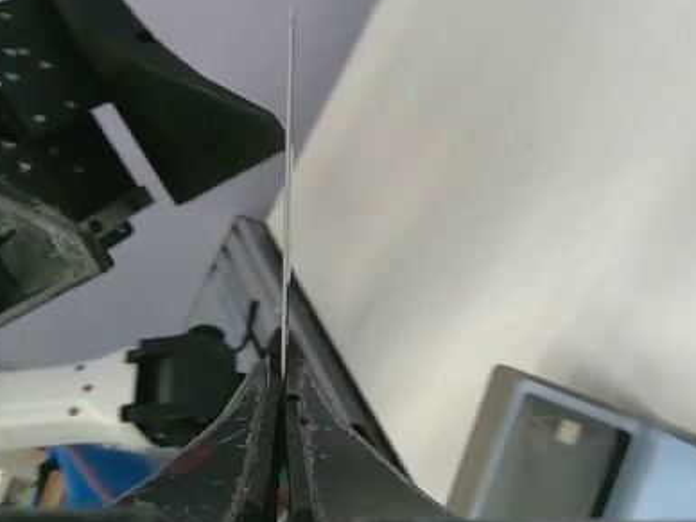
Hey, which is nearer the camera, the surface at x=51, y=88 or the surface at x=531, y=187? Tell me briefly.
the surface at x=51, y=88
Is the gap between the camera and the surface at x=316, y=399 smaller than 20 centimeters?
yes
how far away is the surface at x=422, y=397 from the camera in this shot
Tell me briefly.
Maybe 48.6 centimeters.
how far apart the surface at x=531, y=187 and the surface at x=51, y=88
Tell me briefly.
About 30.1 centimeters apart.
How far away does the surface at x=650, y=499 sit from the point where this was shot? Answer in a sentence.
It's 33.0 centimeters away.
Camera-to-surface at x=146, y=49 range? Answer in a sentence.
Its depth is about 25.8 centimeters.
